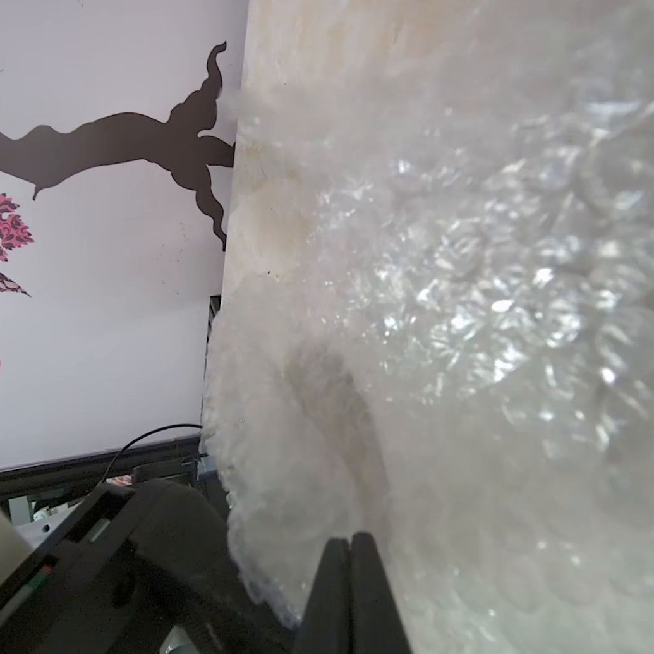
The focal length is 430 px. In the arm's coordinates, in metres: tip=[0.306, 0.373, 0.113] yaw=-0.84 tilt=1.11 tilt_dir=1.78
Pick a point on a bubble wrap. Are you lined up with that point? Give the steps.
Bubble wrap: pixel (642, 443)
Going straight down, the gripper lands at: (605, 484)
Offset right in the image ≈ 0.011 m
Offset up in the image ≈ 0.015 m
Image right, in the arm's axes = (cos(yaw), sin(yaw)) = (cos(-0.84), sin(-0.84)) = (0.667, -0.745)
Image up, in the arm's axes = (-sin(yaw), cos(yaw)) = (0.745, 0.667)
Move = offset right × image right + offset up × image up = 0.011 × (0.667, -0.745) + 0.015 × (0.745, 0.667) = (0.019, 0.002) m
New position = tip + move = (0.306, 0.373) + (0.019, 0.002) = (0.325, 0.375) m
Distance to move = √(0.019² + 0.002²) = 0.019 m
Lined up (within 0.02 m)? 0.019 < 0.02, so yes
